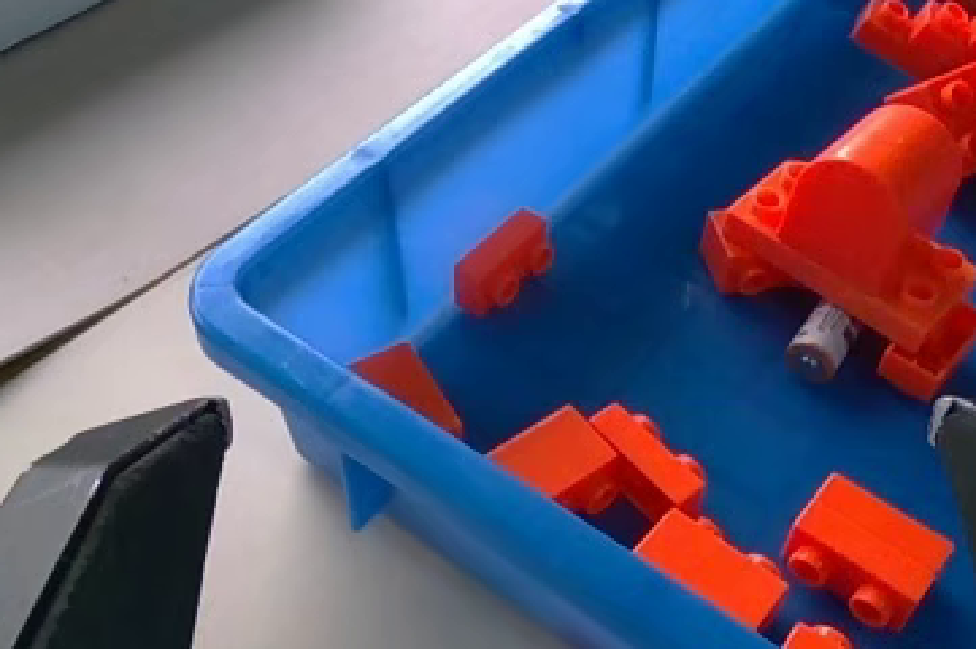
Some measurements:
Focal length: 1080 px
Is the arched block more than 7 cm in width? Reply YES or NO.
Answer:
NO
